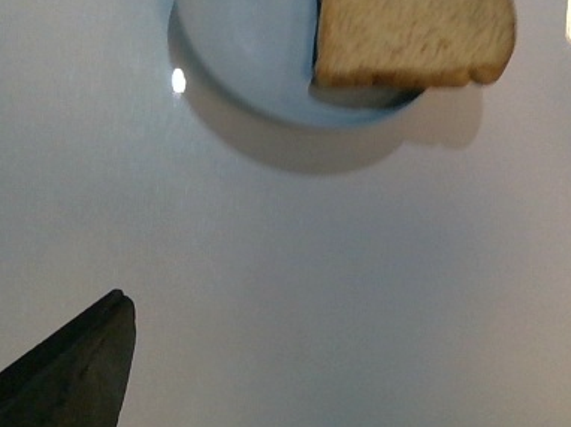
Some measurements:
Operator: Please say if the plate at pixel 241,3 is on the left or right of the tool.
Robot: left
Operator: How far ahead of your fingertips is the plate at pixel 241,3, counting only the way the gripper faces?
Robot: around 0.352 m
